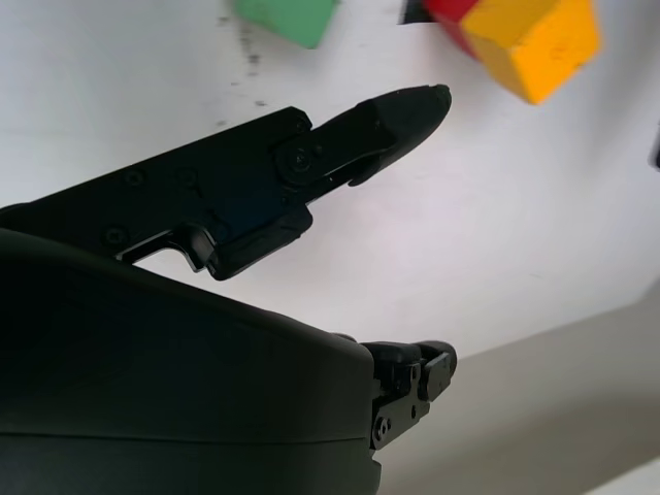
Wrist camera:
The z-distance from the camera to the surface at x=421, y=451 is 725 millimeters.
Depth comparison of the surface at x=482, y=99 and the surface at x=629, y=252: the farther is the surface at x=629, y=252.
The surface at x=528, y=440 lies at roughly 779 millimeters from the camera.
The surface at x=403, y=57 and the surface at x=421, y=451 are 669 millimeters apart.
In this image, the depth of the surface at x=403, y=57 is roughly 297 millimeters.
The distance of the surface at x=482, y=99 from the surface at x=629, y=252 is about 524 millimeters.
